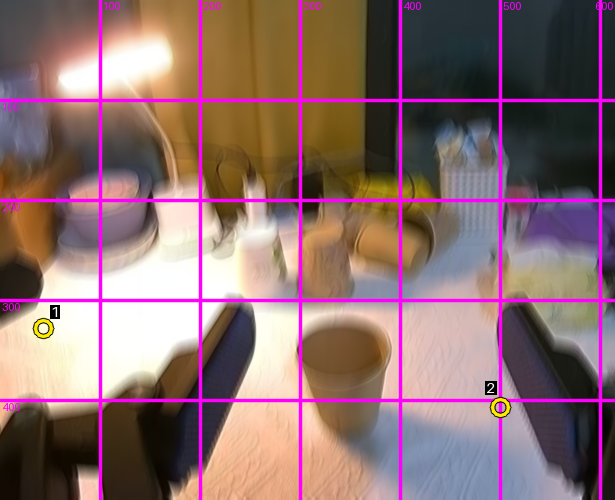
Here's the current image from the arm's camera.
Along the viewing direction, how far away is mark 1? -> 46.8 cm
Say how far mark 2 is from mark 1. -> 52.6 cm
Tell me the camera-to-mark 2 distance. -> 33.8 cm
